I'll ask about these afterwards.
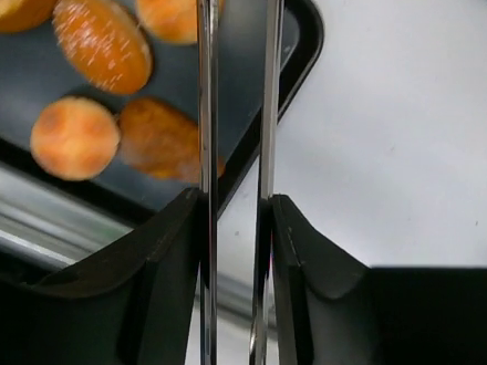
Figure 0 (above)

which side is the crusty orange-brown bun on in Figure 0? Left.
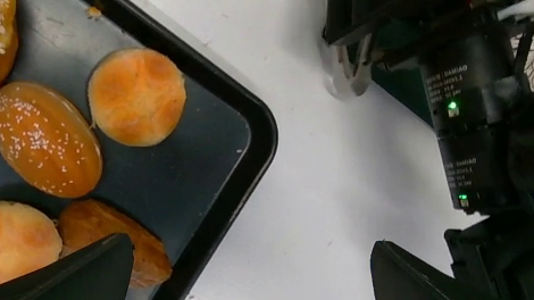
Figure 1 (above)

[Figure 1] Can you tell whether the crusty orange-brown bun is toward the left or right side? Left.
